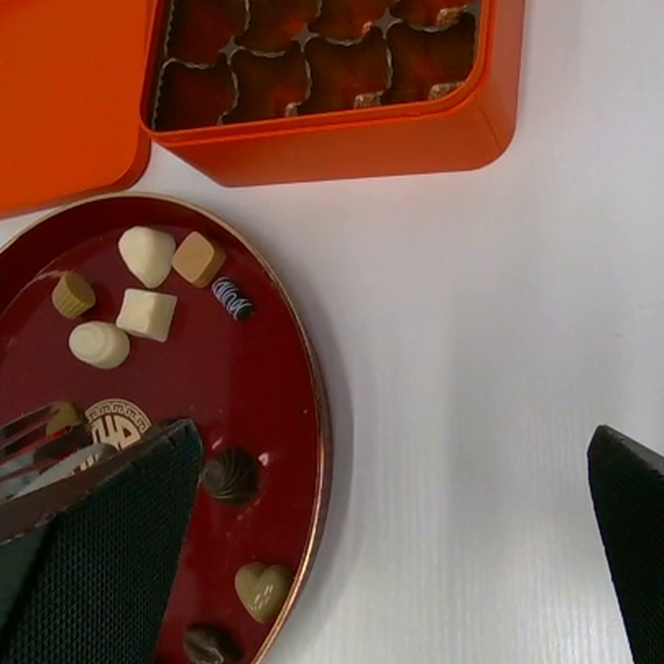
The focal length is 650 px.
Question: Gripper's leading side when heading for the orange lid, camera view: right or left?
a. right
b. left
Answer: b. left

Question: If the camera had to dodge the orange lid, which way should it dodge, left or right?
a. right
b. left
Answer: a. right

Question: Suppose a toy car drives from the orange box near [81, 69] straight to the photo's left side. Does it have to cross the middle of the photo?
a. yes
b. no
Answer: b. no

